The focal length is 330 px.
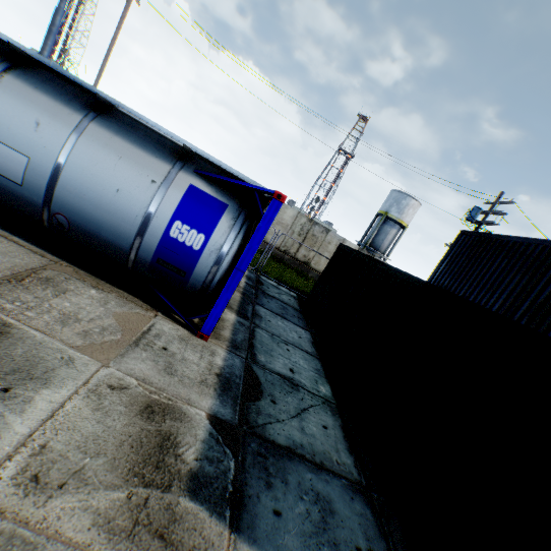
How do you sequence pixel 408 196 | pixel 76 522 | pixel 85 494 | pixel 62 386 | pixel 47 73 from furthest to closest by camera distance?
pixel 408 196, pixel 47 73, pixel 62 386, pixel 85 494, pixel 76 522

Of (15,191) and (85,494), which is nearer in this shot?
(85,494)

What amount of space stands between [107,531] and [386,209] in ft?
138

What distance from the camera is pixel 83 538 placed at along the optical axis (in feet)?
7.45

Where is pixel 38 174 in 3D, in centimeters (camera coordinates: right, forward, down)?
(-396, 538, -168)

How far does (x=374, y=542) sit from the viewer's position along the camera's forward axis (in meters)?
3.71

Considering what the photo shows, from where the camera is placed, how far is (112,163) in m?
5.44

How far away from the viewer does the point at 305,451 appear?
4.57 m

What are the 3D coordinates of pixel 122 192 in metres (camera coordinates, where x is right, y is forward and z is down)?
(-2.60, 5.49, -1.40)

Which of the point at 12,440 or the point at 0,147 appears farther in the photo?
the point at 0,147

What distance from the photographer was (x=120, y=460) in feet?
9.75

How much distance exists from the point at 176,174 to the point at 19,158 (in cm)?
252

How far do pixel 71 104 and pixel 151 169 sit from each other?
169 centimetres

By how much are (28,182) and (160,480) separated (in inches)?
207

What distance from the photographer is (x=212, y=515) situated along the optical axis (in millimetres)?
2952

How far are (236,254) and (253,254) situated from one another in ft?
1.05

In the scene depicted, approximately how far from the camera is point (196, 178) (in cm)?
575

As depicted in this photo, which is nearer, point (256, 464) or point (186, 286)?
point (256, 464)

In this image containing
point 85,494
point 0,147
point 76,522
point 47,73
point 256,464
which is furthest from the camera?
point 47,73

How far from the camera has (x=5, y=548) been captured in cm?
200

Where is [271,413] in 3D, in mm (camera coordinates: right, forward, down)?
(-63, 5018, 2151)

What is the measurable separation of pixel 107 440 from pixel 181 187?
158 inches

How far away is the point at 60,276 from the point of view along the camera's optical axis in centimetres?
542
